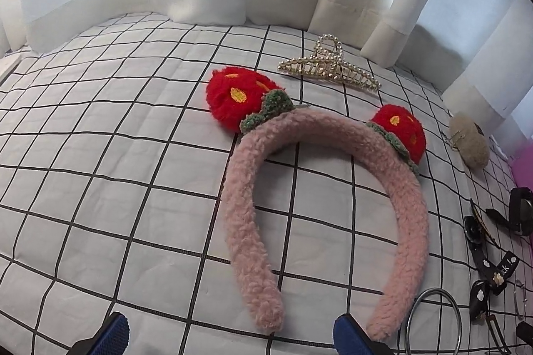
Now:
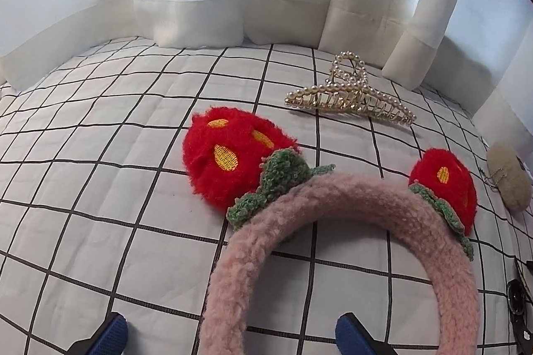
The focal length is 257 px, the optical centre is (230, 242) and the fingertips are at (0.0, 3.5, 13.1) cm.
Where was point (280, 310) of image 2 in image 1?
[273, 196]
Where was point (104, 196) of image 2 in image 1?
[141, 124]
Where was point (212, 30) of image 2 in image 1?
[220, 12]
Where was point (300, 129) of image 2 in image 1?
[288, 87]
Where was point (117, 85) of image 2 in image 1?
[142, 50]
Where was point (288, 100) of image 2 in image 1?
[280, 67]
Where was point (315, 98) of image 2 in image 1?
[301, 67]
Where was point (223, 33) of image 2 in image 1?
[230, 15]
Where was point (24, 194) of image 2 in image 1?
[64, 126]
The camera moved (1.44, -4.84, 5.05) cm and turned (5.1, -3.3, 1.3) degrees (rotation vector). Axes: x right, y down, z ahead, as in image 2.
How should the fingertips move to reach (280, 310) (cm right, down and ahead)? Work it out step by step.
In image 1: (273, 196)
Lens distortion: small
With the camera's turn undone = (273, 196) rotated by (-5.1, 3.3, -1.3) degrees = (287, 218)
Shift in y = 218 − 310 = -92 px
Pixels from centre = 218 − 242 = -24 px
Depth = (focal length × move down − pixels from centre × move ahead) / shift = (257 × (-4.84) − (-24) × 5.05) / (-92) = (-1243.88 − (-121.2)) / (-92) = -1122.68 / (-92) = 12.2 cm
Right of the camera ≈ 2.5 cm
Down from the camera ≈ 3.4 cm
Offset = (right, down, depth) − fingertips = (2.5, 3.4, 12.2) − (0.0, 3.5, 13.1) = (2.5, -0.1, -0.9) cm
Is that point where the fingertips would close? maybe
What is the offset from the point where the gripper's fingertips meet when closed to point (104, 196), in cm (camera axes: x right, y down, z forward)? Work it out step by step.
In image 1: (141, 124)
Lens distortion: noticeable, but triangulation still works here
With the camera's turn undone = (141, 124) rotated by (-5.1, 3.3, -1.3) degrees = (158, 154)
Shift in x = 158 − 104 = 54 px
Pixels from centre = 158 − 230 = -72 px
Depth = (focal length × move right − pixels from centre × move ahead) / shift = (257 × 1.44 − (-72) × 5.05) / 54 = (370.08 − (-363.6)) / 54 = 733.68 / 54 = 13.6 cm
Right of the camera ≈ -7.4 cm
Down from the camera ≈ -2.7 cm
Offset = (right, down, depth) − fingertips = (-7.4, -2.7, 13.6) − (0.0, 3.5, 13.1) = (-7.4, -6.2, 0.5) cm
Is that point where the fingertips would close? no
